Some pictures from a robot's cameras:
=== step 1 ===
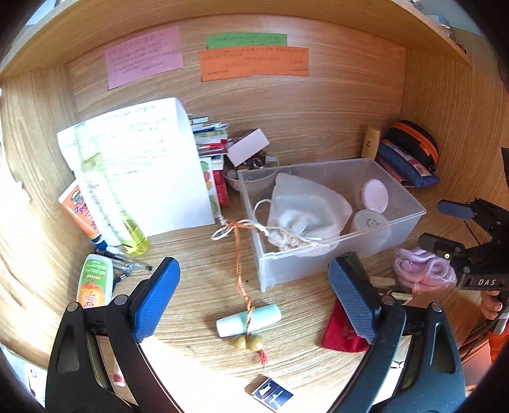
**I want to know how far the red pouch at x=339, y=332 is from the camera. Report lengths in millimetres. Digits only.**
167

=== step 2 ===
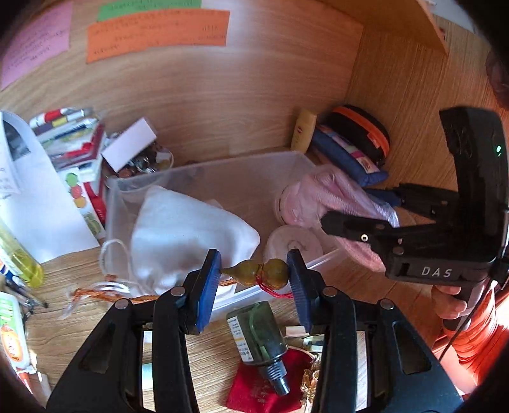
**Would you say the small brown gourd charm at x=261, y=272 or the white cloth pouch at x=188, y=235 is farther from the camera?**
white cloth pouch

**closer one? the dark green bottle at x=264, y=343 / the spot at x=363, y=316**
spot at x=363, y=316

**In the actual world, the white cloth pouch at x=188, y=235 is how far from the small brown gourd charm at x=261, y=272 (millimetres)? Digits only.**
62

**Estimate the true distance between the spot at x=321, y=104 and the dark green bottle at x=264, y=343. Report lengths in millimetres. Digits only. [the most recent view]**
456

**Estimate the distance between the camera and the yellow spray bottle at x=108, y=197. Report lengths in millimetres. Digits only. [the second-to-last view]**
211

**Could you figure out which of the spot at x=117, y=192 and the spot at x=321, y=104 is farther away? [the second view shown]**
spot at x=321, y=104

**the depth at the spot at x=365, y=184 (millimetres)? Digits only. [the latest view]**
310

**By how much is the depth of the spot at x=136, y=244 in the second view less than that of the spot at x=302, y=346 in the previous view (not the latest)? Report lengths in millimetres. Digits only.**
47

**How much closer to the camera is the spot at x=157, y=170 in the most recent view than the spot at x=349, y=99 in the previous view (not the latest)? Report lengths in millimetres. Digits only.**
135

